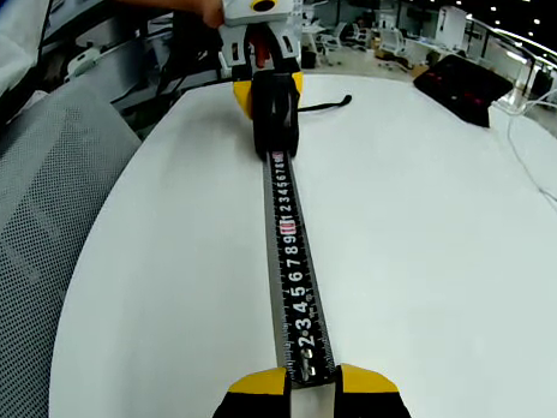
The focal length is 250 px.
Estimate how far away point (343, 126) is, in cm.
30.8
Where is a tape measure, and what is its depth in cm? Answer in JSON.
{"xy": [304, 350], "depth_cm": 12.1}
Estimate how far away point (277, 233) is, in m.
0.173
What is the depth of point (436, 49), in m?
3.141
